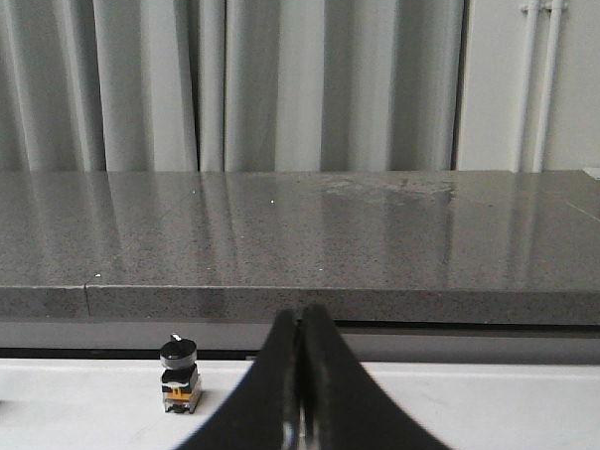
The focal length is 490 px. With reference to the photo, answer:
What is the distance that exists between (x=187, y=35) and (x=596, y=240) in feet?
2.982

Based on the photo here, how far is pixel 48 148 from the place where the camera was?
3.991 feet

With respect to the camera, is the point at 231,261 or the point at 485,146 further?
the point at 485,146

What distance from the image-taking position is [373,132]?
116.4 cm

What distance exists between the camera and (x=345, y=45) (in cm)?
112.5

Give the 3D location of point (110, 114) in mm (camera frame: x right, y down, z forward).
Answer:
(-448, -261, 1156)

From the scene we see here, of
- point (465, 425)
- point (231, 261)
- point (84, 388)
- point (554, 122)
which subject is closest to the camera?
point (465, 425)

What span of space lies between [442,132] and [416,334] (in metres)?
0.713

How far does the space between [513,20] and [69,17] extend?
0.971 m

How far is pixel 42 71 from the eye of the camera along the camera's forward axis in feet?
3.799

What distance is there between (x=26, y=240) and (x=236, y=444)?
2.404ft

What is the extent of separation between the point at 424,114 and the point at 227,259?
731mm

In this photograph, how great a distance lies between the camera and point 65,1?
1077 mm

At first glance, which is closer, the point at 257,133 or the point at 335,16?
the point at 335,16

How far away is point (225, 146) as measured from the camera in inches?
46.55

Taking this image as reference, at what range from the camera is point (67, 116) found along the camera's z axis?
1.194m

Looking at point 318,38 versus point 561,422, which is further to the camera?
point 318,38

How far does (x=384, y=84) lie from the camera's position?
112.3 centimetres

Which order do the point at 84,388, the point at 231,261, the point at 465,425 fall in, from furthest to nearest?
the point at 231,261 → the point at 84,388 → the point at 465,425

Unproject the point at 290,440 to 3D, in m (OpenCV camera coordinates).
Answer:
(-0.001, 0.028, 0.066)

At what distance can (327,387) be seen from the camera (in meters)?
0.080

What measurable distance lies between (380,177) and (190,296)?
0.610 m

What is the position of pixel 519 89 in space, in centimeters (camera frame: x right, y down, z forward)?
(48.1, -29.7, 107.9)
